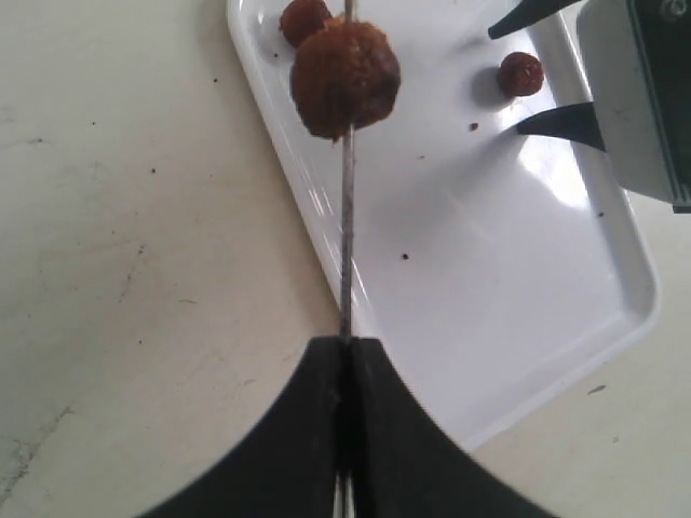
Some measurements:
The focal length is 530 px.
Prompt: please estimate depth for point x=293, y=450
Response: 7.3 cm.

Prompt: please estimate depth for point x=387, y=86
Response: 11.0 cm.

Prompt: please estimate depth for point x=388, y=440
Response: 7.6 cm.

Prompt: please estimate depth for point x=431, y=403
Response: 27.6 cm.

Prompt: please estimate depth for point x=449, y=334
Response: 28.3 cm.

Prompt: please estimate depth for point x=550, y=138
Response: 31.9 cm.

